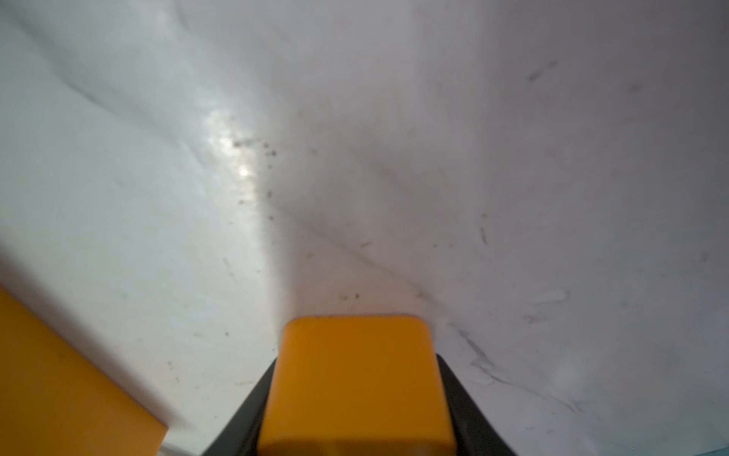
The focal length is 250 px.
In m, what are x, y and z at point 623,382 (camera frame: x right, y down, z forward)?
(0.117, 0.066, 0.113)

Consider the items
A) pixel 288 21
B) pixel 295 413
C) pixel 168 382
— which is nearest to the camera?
pixel 288 21

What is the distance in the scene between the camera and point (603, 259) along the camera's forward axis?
0.223ft

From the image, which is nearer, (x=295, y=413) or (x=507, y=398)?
(x=295, y=413)

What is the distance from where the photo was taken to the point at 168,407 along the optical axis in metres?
0.118

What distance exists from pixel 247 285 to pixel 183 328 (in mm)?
32

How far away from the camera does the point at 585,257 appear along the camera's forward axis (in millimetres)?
67

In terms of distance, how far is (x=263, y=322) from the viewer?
81 millimetres

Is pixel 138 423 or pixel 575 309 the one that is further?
pixel 138 423

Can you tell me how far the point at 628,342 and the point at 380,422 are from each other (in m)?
0.099

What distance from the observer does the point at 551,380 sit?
11.0 centimetres

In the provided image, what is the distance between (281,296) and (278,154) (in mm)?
41

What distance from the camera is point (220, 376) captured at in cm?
10.2

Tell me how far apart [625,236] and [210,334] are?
122 mm

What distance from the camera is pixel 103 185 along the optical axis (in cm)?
5.3

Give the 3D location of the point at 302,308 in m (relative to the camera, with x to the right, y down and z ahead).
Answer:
(-0.018, 0.024, 0.078)

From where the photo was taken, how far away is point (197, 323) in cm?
8.1

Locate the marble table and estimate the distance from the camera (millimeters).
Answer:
(512, 198), 56 millimeters

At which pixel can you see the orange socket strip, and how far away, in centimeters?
(355, 371), 7.0 centimeters
